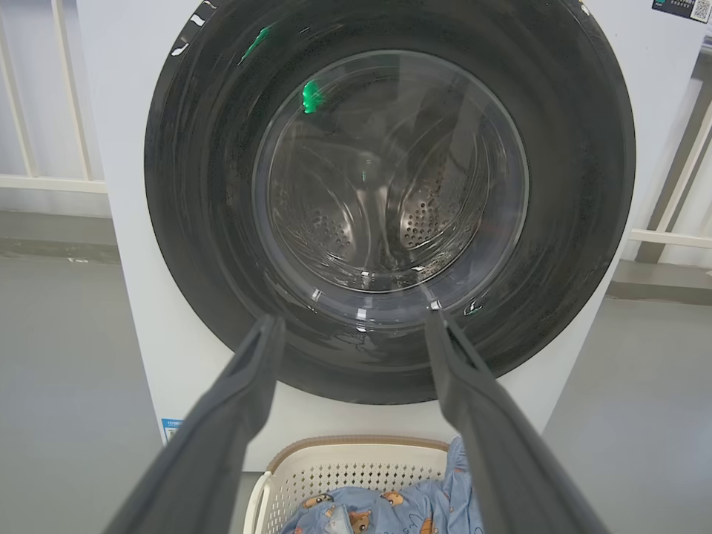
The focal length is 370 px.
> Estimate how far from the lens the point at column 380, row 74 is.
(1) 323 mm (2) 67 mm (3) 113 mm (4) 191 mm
(1) 323 mm
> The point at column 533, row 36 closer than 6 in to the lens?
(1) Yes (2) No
(2) No
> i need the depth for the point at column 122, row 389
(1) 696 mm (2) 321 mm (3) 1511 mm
(1) 696 mm
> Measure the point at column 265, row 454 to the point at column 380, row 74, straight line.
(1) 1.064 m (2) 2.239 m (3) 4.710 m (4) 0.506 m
(4) 0.506 m
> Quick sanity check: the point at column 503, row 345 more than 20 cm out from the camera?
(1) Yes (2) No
(1) Yes
